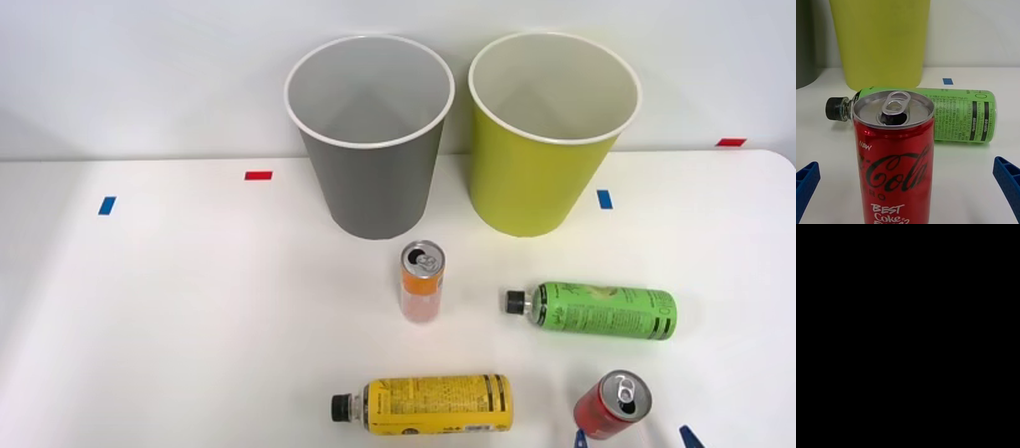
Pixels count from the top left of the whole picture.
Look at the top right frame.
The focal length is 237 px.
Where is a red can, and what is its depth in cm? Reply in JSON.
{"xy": [894, 166], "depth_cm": 13.9}
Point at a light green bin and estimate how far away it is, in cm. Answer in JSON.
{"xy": [881, 16], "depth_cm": 36.8}
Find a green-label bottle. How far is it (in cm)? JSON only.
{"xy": [944, 113], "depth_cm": 26.5}
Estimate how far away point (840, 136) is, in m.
0.310
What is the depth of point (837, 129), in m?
0.325
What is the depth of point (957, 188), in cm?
22.7
